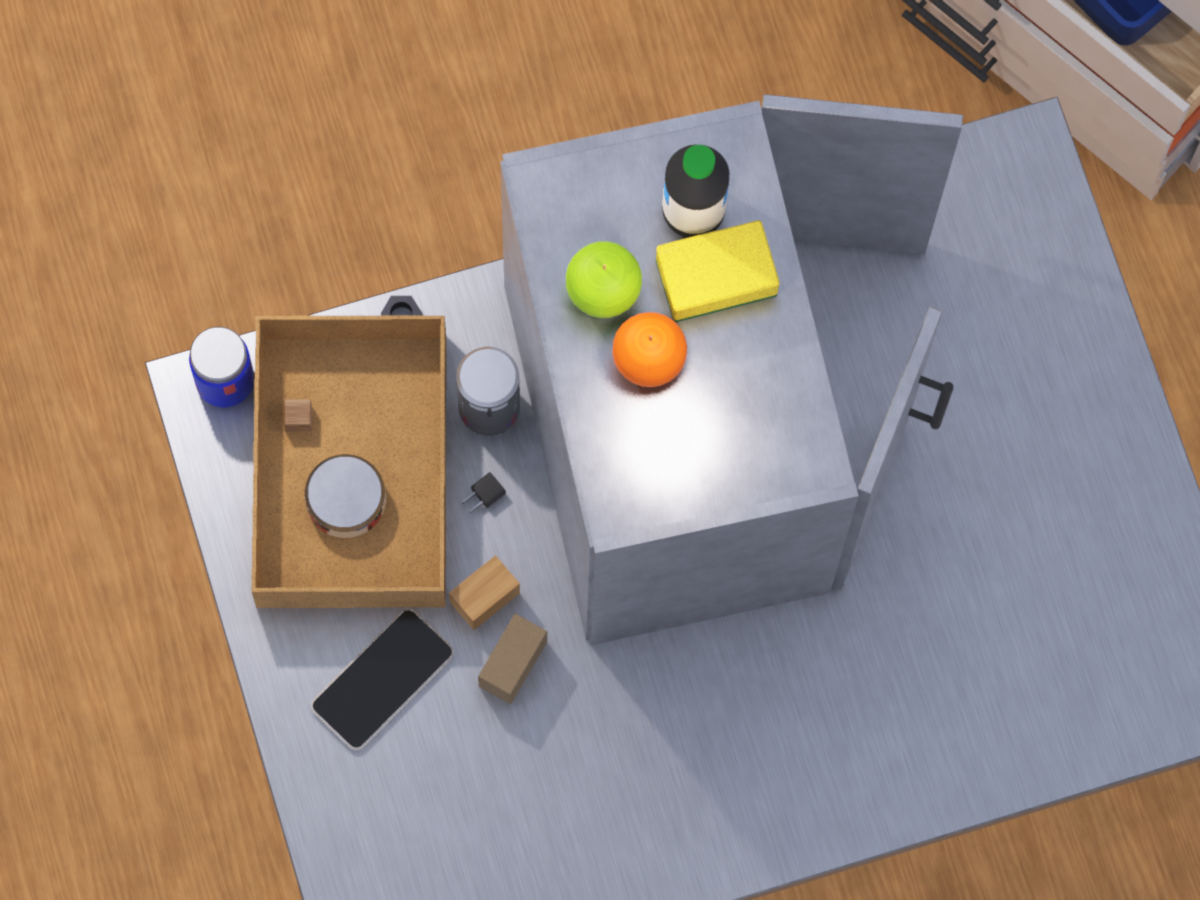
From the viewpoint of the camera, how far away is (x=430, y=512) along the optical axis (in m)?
4.318

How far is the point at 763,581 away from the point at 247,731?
45.53 inches

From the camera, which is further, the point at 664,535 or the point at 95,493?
the point at 95,493

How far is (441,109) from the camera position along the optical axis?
5.355 meters

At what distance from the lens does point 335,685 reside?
4.261m

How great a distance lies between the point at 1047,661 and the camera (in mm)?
4287

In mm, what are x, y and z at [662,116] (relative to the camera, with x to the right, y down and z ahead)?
(82, -440, 5357)

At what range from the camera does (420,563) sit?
4303mm

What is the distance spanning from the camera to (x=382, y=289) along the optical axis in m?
5.288

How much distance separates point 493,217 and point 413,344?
3.185 ft

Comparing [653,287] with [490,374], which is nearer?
[653,287]

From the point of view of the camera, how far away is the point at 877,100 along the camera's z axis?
5.366 metres

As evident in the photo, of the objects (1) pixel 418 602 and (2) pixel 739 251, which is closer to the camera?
(2) pixel 739 251

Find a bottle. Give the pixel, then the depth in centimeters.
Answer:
[695,190], 386.8 centimeters

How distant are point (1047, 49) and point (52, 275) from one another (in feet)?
4.327

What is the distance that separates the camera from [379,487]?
4288mm

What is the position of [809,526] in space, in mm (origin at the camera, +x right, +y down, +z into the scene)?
(206, 75, 3987)

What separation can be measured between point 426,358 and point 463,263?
0.948 meters

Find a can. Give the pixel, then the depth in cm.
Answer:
[345,496], 428.5 cm
